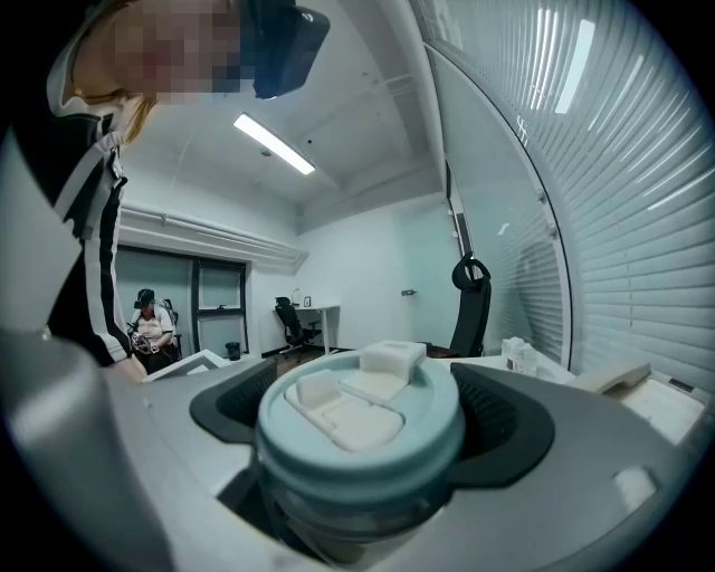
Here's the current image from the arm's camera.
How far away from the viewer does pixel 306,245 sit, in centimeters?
Approx. 337.8 centimeters.
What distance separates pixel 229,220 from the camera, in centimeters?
Approx. 221.0 centimeters.
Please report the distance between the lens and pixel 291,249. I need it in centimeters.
Approx. 297.9 centimeters.
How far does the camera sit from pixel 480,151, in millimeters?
Approx. 580 millimeters.
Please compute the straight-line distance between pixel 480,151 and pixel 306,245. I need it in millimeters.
Approx. 3279 millimeters.
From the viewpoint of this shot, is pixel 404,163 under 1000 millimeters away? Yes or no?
No.
